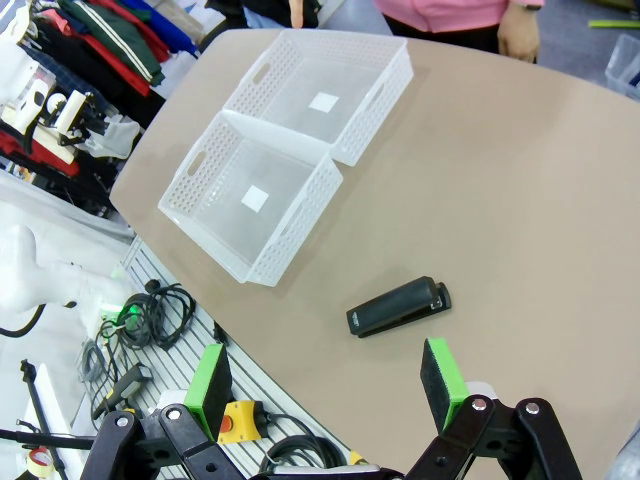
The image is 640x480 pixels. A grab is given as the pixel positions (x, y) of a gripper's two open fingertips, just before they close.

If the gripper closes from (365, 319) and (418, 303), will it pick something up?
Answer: No

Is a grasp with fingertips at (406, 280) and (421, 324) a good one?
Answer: Yes

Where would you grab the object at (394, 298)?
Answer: [[372, 294], [413, 329]]

